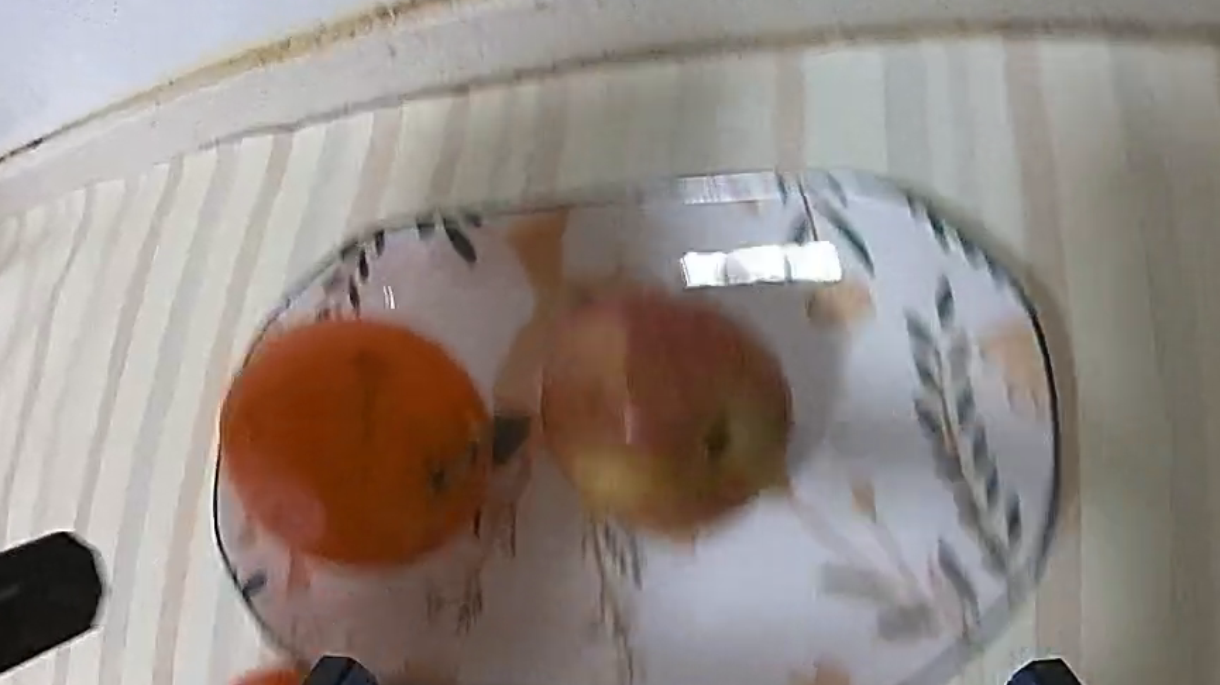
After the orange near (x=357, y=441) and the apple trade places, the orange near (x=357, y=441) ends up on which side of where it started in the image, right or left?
right

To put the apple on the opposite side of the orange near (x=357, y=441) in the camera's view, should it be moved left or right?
left

